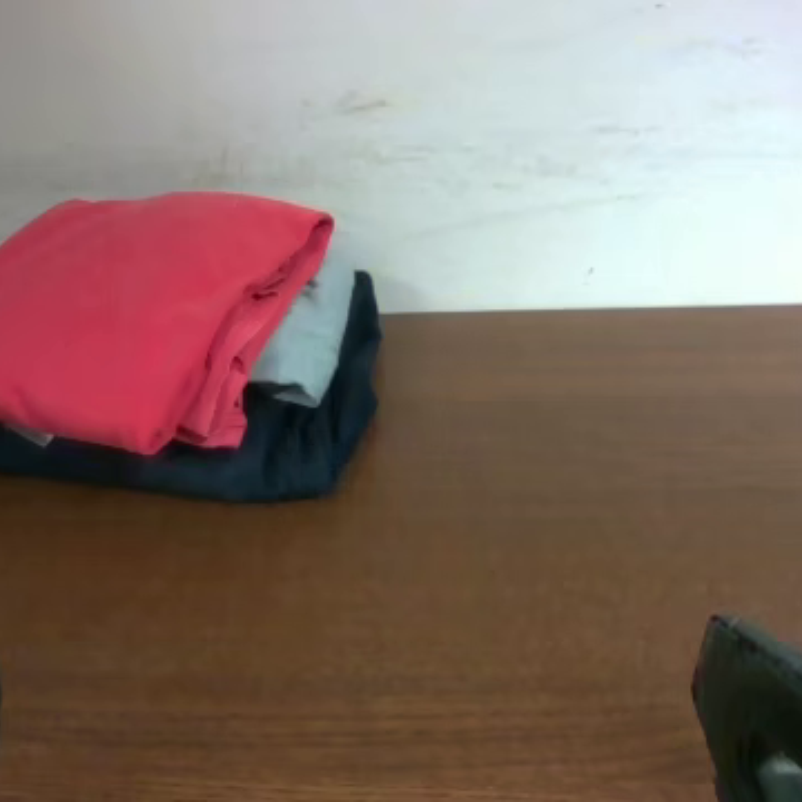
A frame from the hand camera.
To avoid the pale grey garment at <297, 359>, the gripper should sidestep right.
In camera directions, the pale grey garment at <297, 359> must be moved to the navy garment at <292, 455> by 0.1 cm left, 5.4 cm down and 2.0 cm back.
